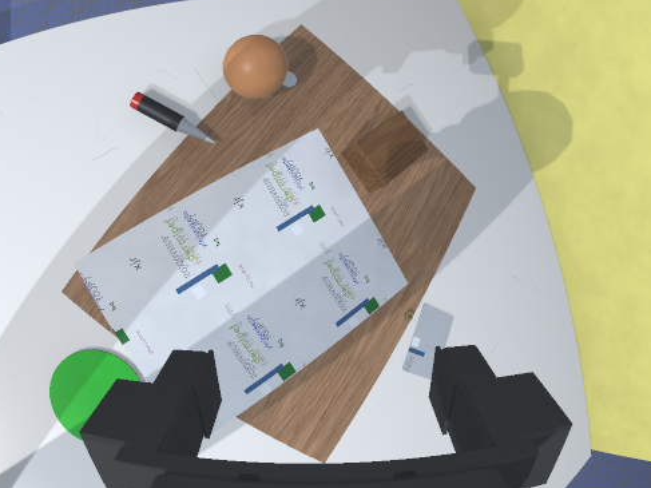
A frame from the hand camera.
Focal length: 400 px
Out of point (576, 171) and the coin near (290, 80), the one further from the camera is point (576, 171).
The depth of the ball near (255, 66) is 34.7 cm.
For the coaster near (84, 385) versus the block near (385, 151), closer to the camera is the coaster.
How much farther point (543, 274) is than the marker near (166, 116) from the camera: 22.5 cm.
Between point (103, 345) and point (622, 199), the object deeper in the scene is point (622, 199).
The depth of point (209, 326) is 36.8 cm.
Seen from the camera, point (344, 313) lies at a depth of 42.7 cm.
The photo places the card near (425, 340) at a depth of 46.7 cm.
